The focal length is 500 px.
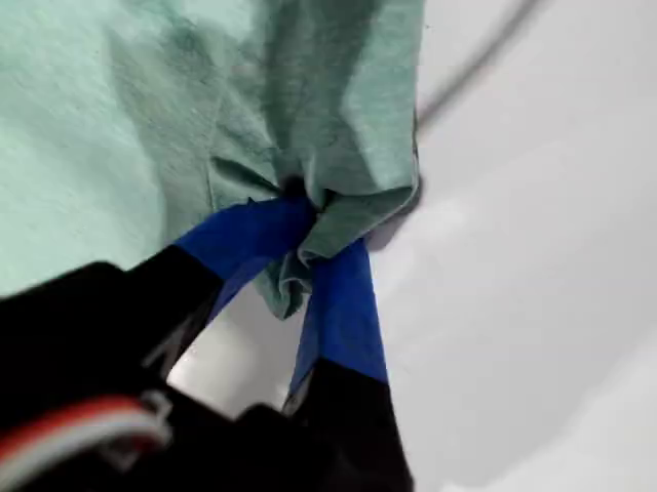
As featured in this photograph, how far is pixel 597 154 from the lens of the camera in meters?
0.160

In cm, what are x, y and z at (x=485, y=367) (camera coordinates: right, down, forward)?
(7.3, 5.6, 23.2)

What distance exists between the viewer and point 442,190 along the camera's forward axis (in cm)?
17.8

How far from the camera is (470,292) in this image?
206 mm

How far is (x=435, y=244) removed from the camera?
0.635ft

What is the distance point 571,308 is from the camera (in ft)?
0.659

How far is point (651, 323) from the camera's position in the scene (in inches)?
7.79

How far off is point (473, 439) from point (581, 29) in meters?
0.208

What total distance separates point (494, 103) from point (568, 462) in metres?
0.206

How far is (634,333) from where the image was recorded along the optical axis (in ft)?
0.665

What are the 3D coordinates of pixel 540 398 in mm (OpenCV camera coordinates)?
(101, 72, 238)

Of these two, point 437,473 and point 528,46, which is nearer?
point 528,46

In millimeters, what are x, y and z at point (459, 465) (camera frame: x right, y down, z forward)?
(76, 125, 288)

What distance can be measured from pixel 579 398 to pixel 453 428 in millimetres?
65

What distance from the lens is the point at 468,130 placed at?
0.163m

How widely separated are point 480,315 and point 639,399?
8.5cm

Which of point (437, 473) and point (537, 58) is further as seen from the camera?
point (437, 473)

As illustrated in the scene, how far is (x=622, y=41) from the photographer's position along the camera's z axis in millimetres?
139

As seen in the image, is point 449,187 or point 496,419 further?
point 496,419

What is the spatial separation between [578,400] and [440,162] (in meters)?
0.141

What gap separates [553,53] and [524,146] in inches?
1.15
